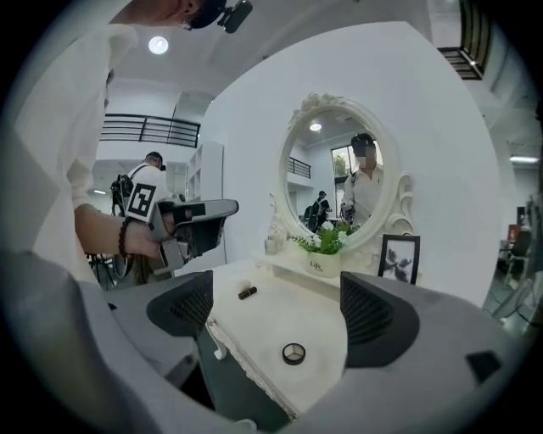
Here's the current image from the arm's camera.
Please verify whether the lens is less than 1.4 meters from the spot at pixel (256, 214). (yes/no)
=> Yes.
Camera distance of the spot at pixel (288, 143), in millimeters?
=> 631 millimeters.
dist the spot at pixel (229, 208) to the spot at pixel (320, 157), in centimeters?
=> 51.4 centimeters.
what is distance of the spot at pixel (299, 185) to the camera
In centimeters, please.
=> 64.5 centimeters.
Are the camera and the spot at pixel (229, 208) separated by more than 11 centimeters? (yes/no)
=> Yes.
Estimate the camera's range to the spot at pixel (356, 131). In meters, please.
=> 0.401 meters.
